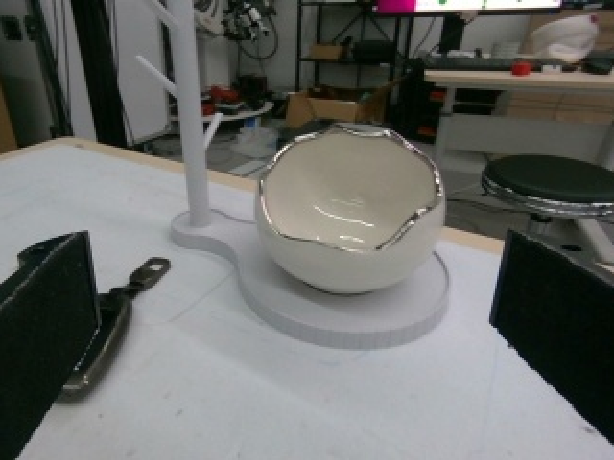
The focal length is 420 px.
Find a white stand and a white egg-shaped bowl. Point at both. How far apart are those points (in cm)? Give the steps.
White stand: at (382, 319), depth ≈ 28.2 cm
White egg-shaped bowl: at (350, 196), depth ≈ 35.0 cm
Offset in the image plane ≈ 8.9 cm
Depth offset = 35.0 - 28.2 = 6.8 cm
Straight-line distance = √(offset in the image plane² + depth offset²) = √(8.9² + 6.8²) = 11.2 cm
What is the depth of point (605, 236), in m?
1.568
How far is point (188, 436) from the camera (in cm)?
22.4
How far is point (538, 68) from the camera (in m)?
1.258
